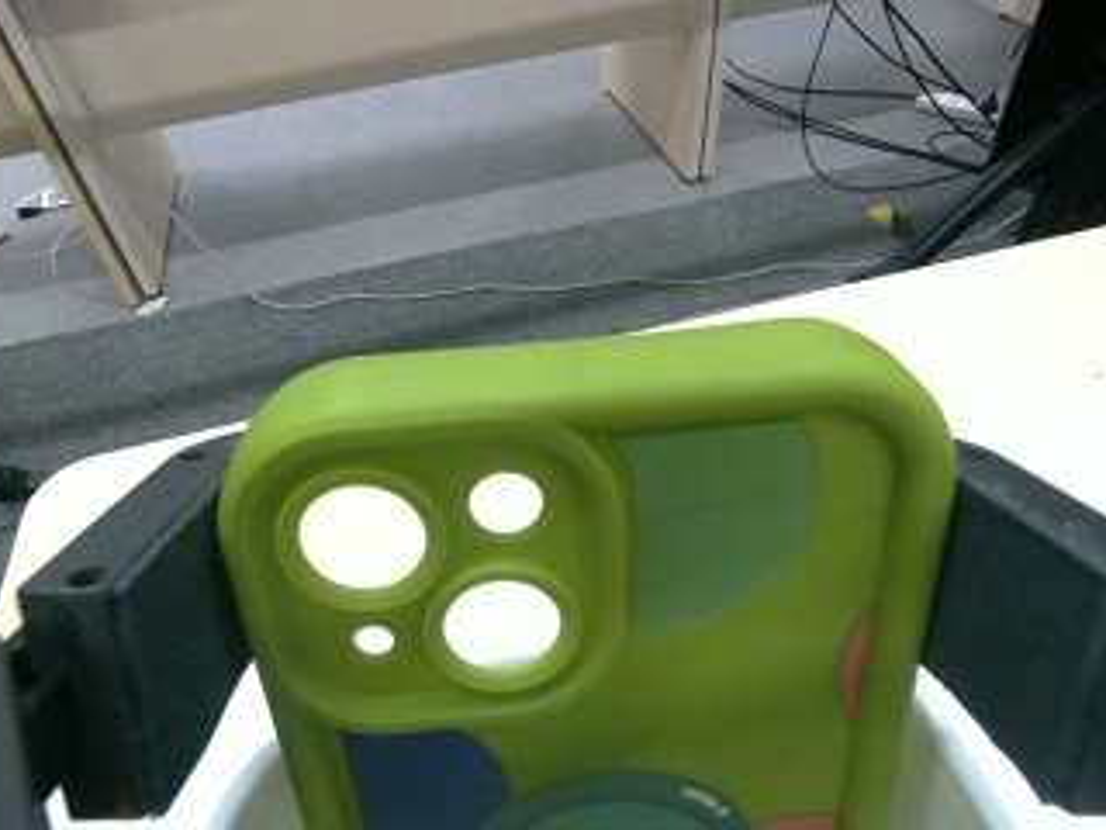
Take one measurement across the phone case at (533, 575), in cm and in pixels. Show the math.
Real size ≈ 6.8 cm
Endpoints: (233, 575), (931, 575)
Apparent size = 931 − 233 = 698 px
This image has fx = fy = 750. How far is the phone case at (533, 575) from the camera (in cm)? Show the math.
Distance from the camera = focal length × real size / apparent size = 750 × 6.8 / 698 = 7.3 cm
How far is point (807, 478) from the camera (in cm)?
6.8
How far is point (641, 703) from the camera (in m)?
0.077
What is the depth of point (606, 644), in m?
0.072
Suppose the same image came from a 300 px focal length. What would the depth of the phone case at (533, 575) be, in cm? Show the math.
Distance from the camera = focal length × real size / apparent size = 300 × 6.8 / 698 = 2.9 cm
